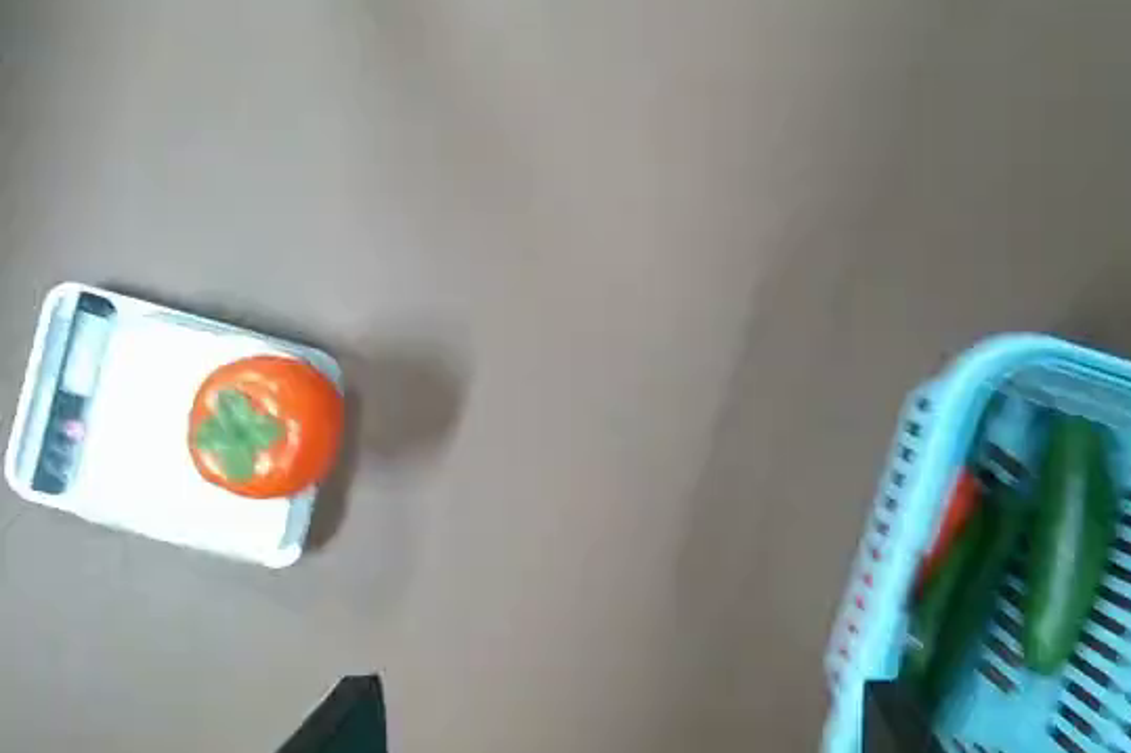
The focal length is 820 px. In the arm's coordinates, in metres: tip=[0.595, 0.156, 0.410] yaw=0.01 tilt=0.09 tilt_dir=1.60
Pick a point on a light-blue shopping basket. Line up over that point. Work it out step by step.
Light-blue shopping basket: pixel (1098, 368)
Going straight down, the gripper lands at: (665, 469)
Gap right in the image ~ 0.220 m
Gap up in the image ~ 0.065 m
Image right, in the arm's axes = (cos(yaw), sin(yaw)) = (cos(0.01), sin(0.01)) = (1.000, 0.010)
Image up, in the arm's axes = (-sin(yaw), cos(yaw)) = (-0.010, 1.000)
Move = gap right * image right + gap up * image up = 0.220 * (1.000, 0.010) + 0.065 * (-0.010, 1.000) = (0.219, 0.067) m
New position = tip + move = (0.595, 0.156) + (0.219, 0.067) = (0.814, 0.223) m
Length of the move = sqrt(0.219**2 + 0.067**2) = 0.229 m
Lined up before the move (within 0.02 m)? 0.229 >= 0.02, so no
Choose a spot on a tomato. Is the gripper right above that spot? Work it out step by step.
Tomato: pixel (263, 428)
Going straight down, the gripper lands at: (665, 469)
Gap right in the image ~ -0.224 m
Gap up in the image ~ 0.035 m
Image right, in the arm's axes = (cos(yaw), sin(yaw)) = (cos(0.01), sin(0.01)) = (1.000, 0.010)
Image up, in the arm's axes = (-sin(yaw), cos(yaw)) = (-0.010, 1.000)
Move = gap right * image right + gap up * image up = -0.224 * (1.000, 0.010) + 0.035 * (-0.010, 1.000) = (-0.224, 0.033) m
New position = tip + move = (0.595, 0.156) + (-0.224, 0.033) = (0.371, 0.189) m
Length of the move = sqrt((-0.224)**2 + 0.033**2) = 0.226 m
Lined up (within 0.02 m)? 0.226 >= 0.02, so no
